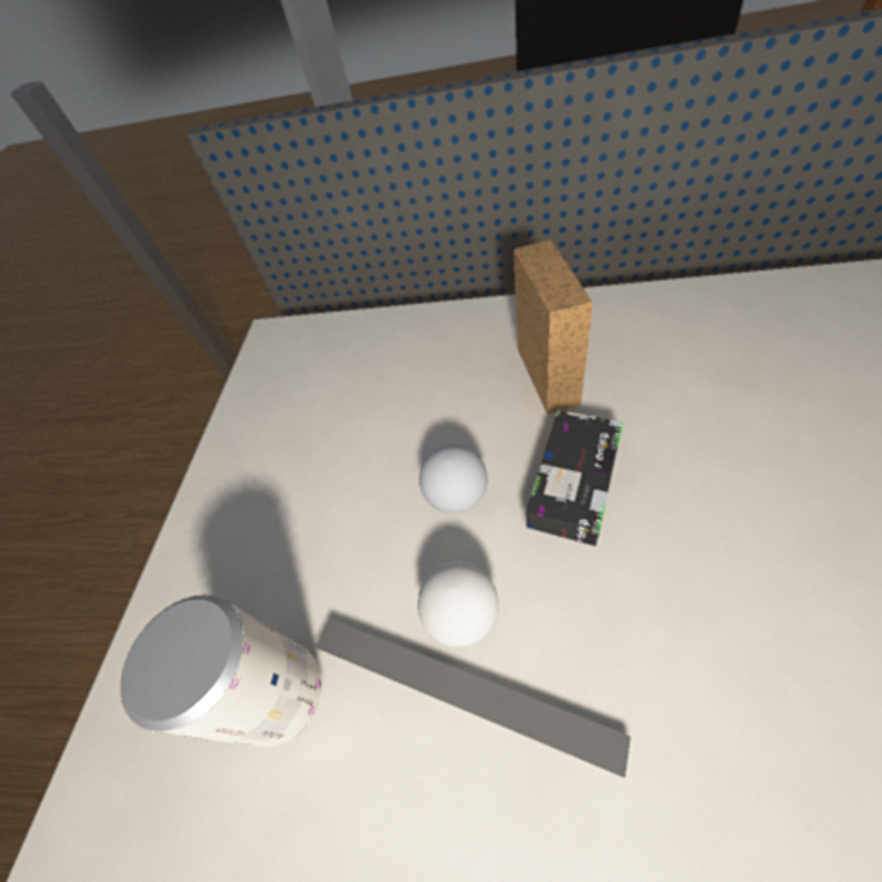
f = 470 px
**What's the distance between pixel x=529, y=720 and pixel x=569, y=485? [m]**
0.165

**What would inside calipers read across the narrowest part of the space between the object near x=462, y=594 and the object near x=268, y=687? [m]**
0.082

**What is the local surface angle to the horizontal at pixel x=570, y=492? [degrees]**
0

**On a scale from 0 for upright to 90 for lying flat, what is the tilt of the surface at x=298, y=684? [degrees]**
0

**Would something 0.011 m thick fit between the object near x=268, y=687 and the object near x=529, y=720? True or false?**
false

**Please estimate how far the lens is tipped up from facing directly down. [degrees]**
37

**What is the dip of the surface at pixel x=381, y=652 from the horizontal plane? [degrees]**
0

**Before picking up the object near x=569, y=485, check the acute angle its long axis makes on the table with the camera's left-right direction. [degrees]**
69

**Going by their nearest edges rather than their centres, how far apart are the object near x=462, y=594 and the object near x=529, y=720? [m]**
0.013

